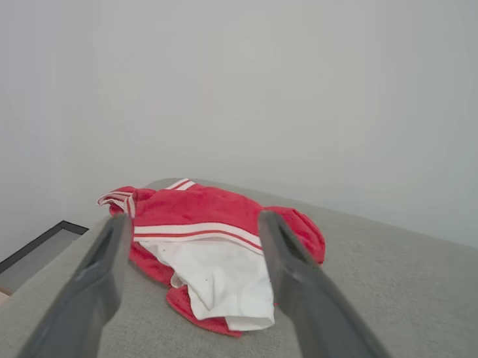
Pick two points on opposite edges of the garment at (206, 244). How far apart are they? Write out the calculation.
Real size ≈ 12.2 cm
Opposite edges: (186, 316), (222, 189)
Size in pixels = √((222 - 186)² + (316 - 189)²) = 132 px
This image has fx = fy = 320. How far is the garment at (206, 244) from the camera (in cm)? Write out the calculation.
Distance from the camera = focal length × real size / size in pixels = 320 × 12.2 / 132 = 29.6 cm
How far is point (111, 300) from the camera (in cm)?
8.1
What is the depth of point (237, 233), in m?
0.286
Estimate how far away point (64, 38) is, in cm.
72.5
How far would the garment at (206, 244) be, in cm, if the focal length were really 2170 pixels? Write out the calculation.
Distance from the camera = focal length × real size / size in pixels = 2170 × 12.2 / 132 = 200.6 cm
